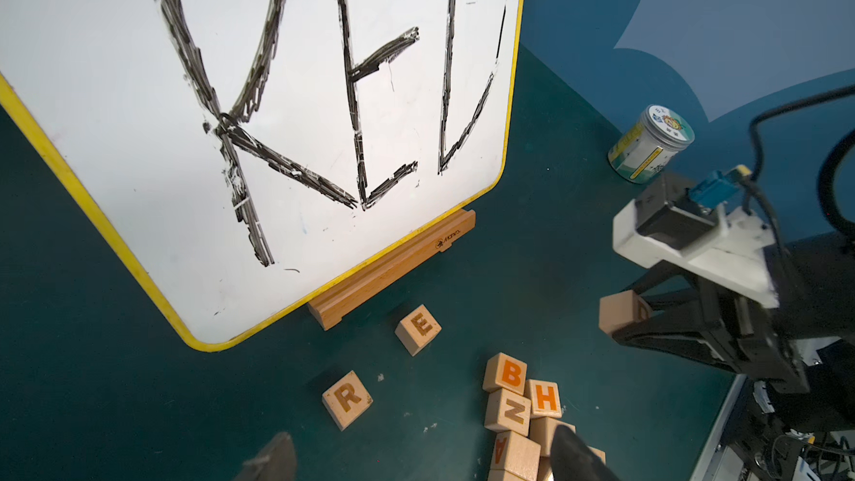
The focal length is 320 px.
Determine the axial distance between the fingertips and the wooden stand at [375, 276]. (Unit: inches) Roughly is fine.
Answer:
7 inches.
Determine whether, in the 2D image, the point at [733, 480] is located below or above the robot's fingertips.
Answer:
Below.
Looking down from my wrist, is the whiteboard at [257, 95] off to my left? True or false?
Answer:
True.
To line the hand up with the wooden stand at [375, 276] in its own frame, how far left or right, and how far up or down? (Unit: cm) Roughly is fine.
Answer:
Left: 4 centimeters / down: 6 centimeters.
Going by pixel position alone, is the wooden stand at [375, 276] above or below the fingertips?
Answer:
Above.
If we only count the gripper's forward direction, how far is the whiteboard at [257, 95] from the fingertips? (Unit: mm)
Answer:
133 millimeters.
